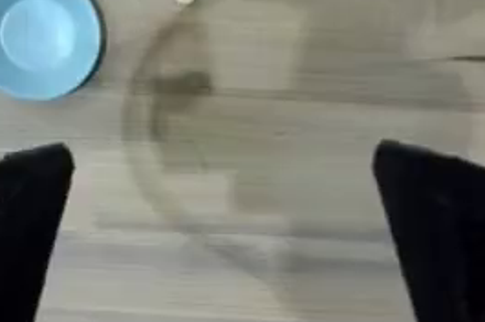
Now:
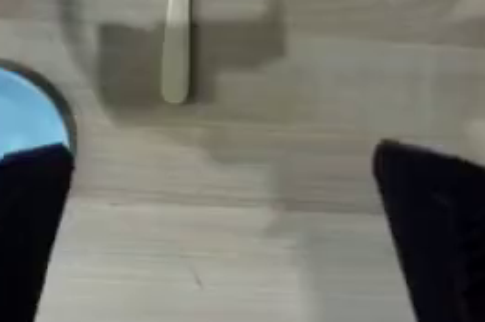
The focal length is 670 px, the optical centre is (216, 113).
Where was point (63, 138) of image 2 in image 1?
[95, 34]
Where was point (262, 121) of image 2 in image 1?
[255, 21]
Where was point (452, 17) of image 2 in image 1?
out of view
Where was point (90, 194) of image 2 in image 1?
[115, 85]
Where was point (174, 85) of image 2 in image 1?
out of view
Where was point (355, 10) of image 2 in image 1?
out of view
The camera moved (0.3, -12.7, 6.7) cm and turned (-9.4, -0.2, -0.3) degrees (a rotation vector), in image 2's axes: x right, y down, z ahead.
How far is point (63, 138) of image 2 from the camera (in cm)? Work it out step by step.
Match in image 1: (95, 34)
Lens distortion: small
Without the rotation = (95, 34) rotated by (9.4, 0.2, 0.3) degrees = (94, -81)
Disparity in y = -81 - 138 = -219 px
Pixels from centre = -81 - 113 = -194 px
Depth = (focal length * move down - pixels from centre * move ahead) / disparity = (670 * (-12.7) - (-194) * 6.7) / (-219) = (-8509 - (-1299.8)) / (-219) = -7209.2 / (-219) = 32.9 cm
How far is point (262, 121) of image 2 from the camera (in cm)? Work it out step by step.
Match in image 1: (255, 21)
Lens distortion: small
Without the rotation = (255, 21) rotated by (9.4, 0.2, 0.3) degrees = (260, -94)
Disparity in y = -94 - 121 = -215 px
Pixels from centre = -94 - 113 = -207 px
Depth = (focal length * move down - pixels from centre * move ahead) / disparity = (670 * (-12.7) - (-207) * 6.7) / (-215) = (-8509 - (-1386.9)) / (-215) = -7122.1 / (-215) = 33.1 cm
